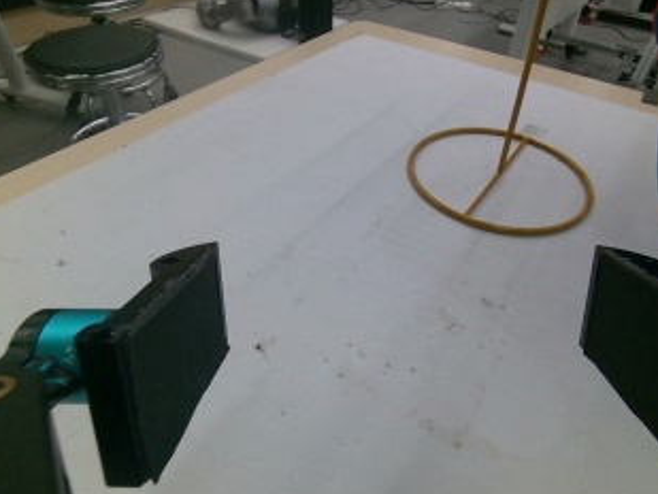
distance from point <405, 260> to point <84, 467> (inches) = 8.6
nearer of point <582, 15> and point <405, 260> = point <405, 260>
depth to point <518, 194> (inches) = 15.0
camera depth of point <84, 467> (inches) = 8.8
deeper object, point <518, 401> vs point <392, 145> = point <392, 145>
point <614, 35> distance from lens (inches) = 97.5
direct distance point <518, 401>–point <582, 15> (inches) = 116.4
